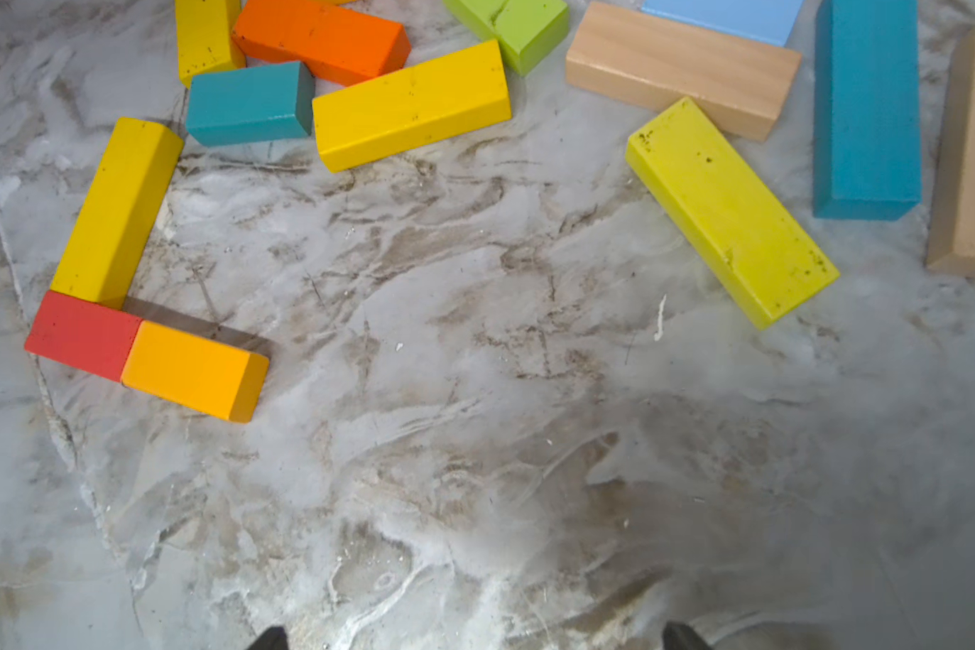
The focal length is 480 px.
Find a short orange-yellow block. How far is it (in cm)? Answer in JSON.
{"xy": [187, 369], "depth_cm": 21.2}
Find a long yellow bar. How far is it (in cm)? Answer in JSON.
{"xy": [439, 99], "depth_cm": 21.3}
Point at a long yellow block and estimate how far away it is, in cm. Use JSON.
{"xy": [770, 265], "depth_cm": 17.6}
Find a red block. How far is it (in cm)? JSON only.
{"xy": [84, 333], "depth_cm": 22.5}
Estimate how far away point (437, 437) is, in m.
0.201
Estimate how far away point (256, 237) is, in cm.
23.6
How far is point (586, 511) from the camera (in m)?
0.186
